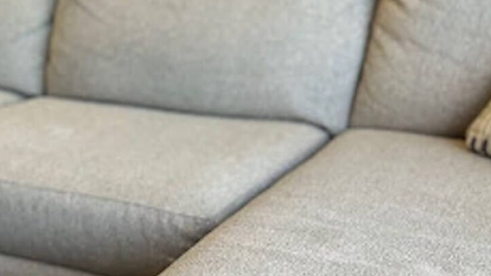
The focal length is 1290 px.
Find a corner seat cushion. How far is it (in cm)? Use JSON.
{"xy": [77, 180], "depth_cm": 212.2}
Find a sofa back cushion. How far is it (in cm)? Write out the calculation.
Pixel: (217, 16)
Edge pixels: (57, 16), (369, 16)
Span in the image = 369 - 57 = 312 px
Actual span ≈ 61.6 cm
Depth = focal length · actual span / span in the image = 1290 · 61.6 / 312 = 254.7 cm
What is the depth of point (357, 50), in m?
2.47
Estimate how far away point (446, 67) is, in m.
2.37
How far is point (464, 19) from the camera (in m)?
2.35
